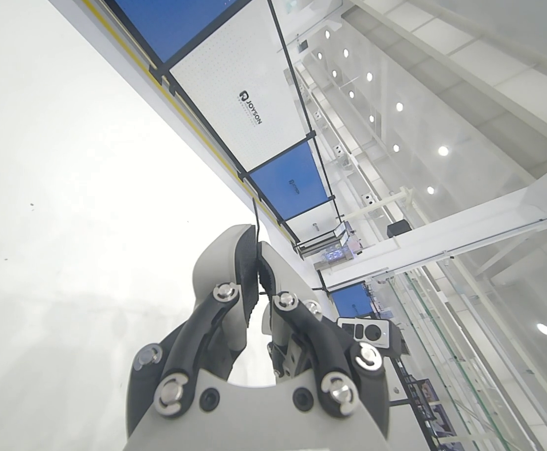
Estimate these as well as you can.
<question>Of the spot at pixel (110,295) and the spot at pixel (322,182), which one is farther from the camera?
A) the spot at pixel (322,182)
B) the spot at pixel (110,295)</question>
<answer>A) the spot at pixel (322,182)</answer>
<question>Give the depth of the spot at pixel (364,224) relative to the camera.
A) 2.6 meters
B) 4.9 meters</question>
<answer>B) 4.9 meters</answer>
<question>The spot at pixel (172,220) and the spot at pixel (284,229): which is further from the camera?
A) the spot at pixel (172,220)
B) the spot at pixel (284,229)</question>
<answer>B) the spot at pixel (284,229)</answer>
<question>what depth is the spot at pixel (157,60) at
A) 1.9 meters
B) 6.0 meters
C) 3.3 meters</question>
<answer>A) 1.9 meters</answer>
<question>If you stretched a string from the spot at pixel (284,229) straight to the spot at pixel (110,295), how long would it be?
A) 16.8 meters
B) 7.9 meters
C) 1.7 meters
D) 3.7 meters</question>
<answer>D) 3.7 meters</answer>
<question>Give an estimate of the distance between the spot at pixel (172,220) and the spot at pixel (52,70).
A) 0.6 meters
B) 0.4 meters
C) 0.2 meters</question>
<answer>C) 0.2 meters</answer>
